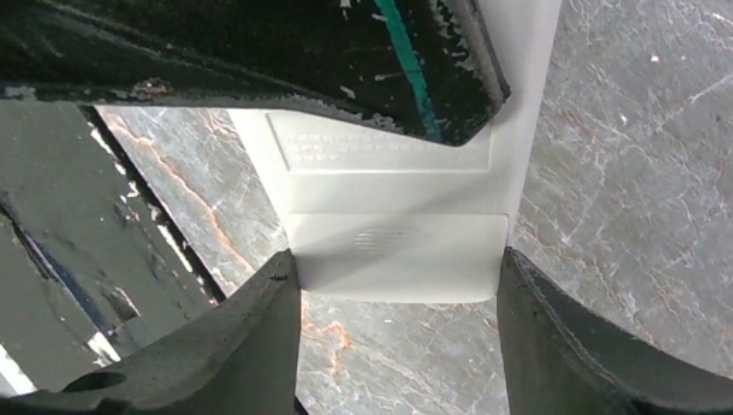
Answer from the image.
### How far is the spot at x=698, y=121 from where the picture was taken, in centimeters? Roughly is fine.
24 cm

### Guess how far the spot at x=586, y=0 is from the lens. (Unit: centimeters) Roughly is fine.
23 cm

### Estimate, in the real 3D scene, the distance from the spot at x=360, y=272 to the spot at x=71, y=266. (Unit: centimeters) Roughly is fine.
21 cm

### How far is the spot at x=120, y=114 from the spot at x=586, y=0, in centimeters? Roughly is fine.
20 cm

